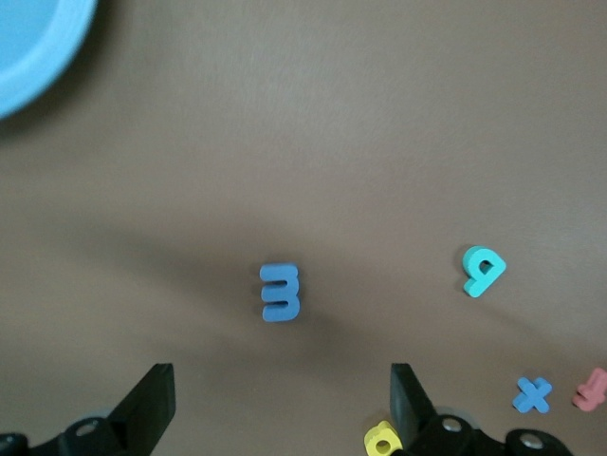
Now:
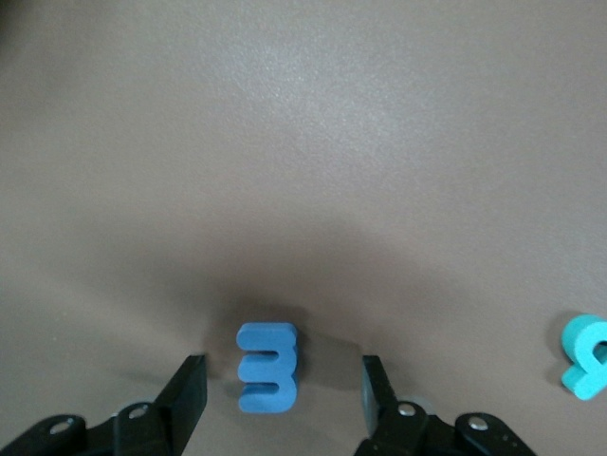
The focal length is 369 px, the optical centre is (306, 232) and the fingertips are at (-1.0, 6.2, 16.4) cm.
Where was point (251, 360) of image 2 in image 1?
[269, 288]
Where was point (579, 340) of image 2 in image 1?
[470, 261]
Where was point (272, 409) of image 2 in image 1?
[285, 318]
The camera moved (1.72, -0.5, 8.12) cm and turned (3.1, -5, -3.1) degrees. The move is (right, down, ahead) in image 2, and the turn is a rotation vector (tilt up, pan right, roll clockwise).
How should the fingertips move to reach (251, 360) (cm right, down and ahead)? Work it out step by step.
Match in image 1: (269, 288)
Lens distortion: small
Corrected for the turn = (269, 288) rotated by (-3.1, 5, 3.1) degrees = (298, 307)
Disparity in y = 307 - 360 = -53 px
Pixels from centre = 307 - 232 = 75 px
Depth = (focal length * move down - pixels from centre * move ahead) / disparity = (369 * (-0.5) - 75 * 8.12) / (-53) = (-184.5 - 609) / (-53) = -793.5 / (-53) = 15.0 cm
Right of the camera = (x - centre x) * depth / focal length = (251 - 306) * 15.0 / 369 = -2.2 cm
Down from the camera = (y - centre y) * depth / focal length = (360 - 232) * 15.0 / 369 = 5.2 cm
Offset = (right, down, depth) - fingertips = (-2.2, 5.2, 15.0) - (-1.0, 6.2, 16.4) = (-1.2, -1.0, -1.4) cm
If I closed now, would that point be between the fingertips? maybe
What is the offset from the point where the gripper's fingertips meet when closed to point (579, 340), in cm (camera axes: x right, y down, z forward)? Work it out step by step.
Match in image 1: (470, 261)
Lens distortion: small
Corrected for the turn = (470, 261) rotated by (-3.1, 5, 3.1) degrees = (509, 293)
Disparity in x = 509 - 579 = -70 px
Pixels from centre = 509 - 306 = 203 px
Depth = (focal length * move right - pixels from centre * move ahead) / disparity = (369 * 1.72 - 203 * 8.12) / (-70) = (634.68 - 1648.36) / (-70) = -1013.68 / (-70) = 14.5 cm
Right of the camera = (x - centre x) * depth / focal length = (579 - 306) * 14.5 / 369 = 10.7 cm
Down from the camera = (y - centre y) * depth / focal length = (340 - 232) * 14.5 / 369 = 4.2 cm
Offset = (right, down, depth) - fingertips = (10.7, 4.2, 14.5) - (-1.0, 6.2, 16.4) = (11.7, -2.0, -1.9) cm
If I closed now, would that point be between the fingertips? no
